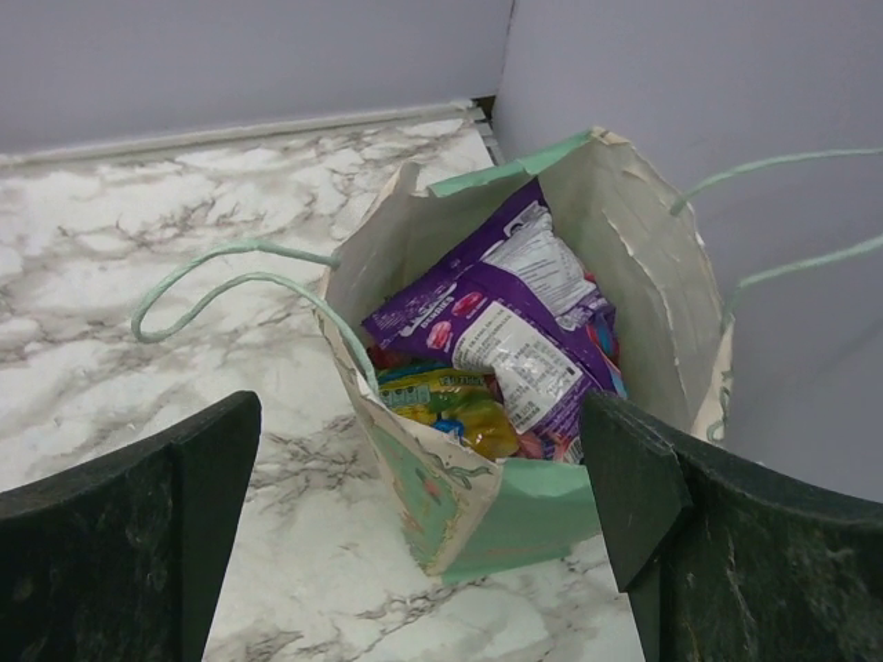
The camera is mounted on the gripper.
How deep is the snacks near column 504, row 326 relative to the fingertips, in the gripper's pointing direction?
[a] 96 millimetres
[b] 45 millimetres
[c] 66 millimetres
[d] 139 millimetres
a
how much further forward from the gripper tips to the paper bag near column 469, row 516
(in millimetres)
10 millimetres.
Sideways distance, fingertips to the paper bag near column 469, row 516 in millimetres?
Right by 18 millimetres.
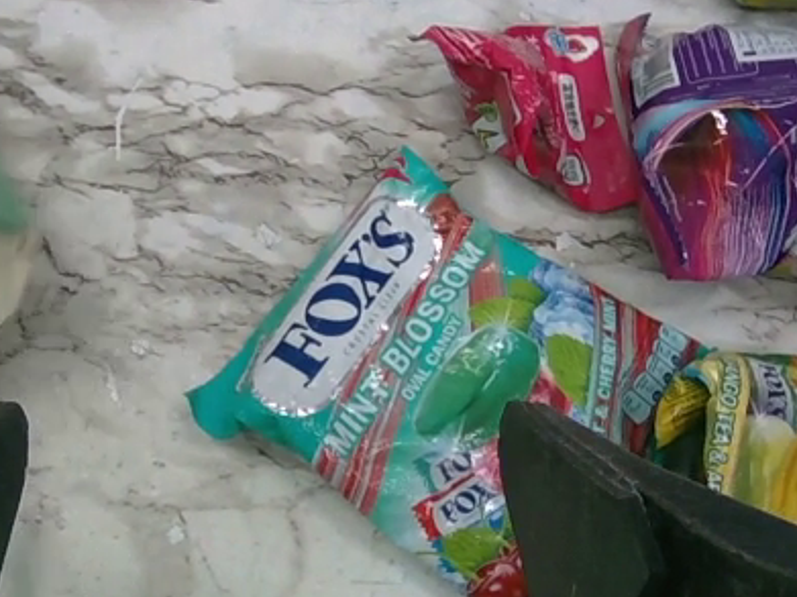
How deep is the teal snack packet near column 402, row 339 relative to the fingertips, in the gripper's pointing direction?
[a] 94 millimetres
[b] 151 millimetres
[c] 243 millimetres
a
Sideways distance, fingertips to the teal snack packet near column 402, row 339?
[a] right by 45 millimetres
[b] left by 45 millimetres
a
